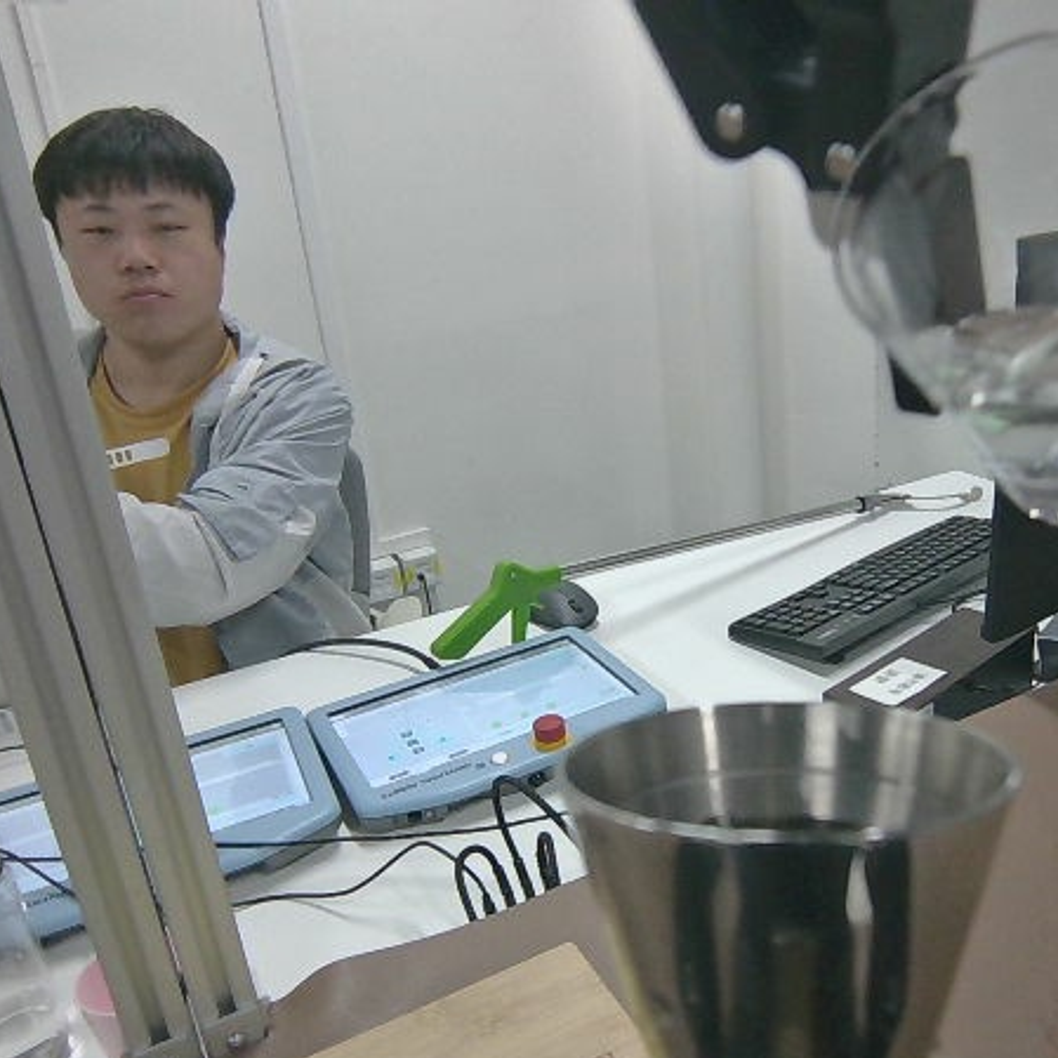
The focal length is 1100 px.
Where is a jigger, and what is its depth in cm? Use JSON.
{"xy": [785, 920], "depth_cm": 9.6}
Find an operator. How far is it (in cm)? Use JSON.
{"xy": [175, 448], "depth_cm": 125.6}
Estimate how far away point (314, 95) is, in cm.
225.5
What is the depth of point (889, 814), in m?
0.128
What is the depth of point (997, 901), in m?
0.643
